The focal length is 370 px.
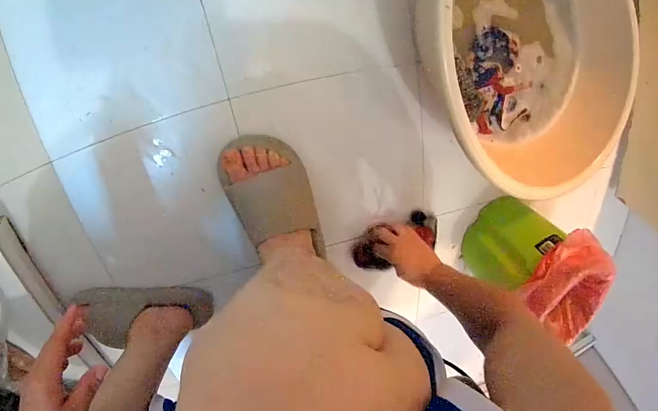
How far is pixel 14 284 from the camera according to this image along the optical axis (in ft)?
1.392

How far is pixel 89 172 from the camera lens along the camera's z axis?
49.0 centimetres

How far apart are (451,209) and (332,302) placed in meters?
0.556

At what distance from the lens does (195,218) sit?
57.0 centimetres

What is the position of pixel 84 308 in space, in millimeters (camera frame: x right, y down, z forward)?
(-445, 184, 542)

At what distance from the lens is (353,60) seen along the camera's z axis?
1.782ft

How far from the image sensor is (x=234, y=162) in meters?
0.518

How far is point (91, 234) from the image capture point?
20.79 inches

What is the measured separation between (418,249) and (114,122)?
1.734 feet

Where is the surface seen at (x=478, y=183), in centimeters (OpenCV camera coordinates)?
(31.7, -5.1, 72.7)

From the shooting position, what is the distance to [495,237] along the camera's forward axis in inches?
27.48

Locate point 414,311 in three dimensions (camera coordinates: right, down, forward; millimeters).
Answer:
(214, 250, 851)

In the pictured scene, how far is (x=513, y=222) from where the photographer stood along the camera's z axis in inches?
27.50

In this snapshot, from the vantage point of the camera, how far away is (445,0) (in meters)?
0.357

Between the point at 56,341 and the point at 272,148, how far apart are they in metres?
0.387
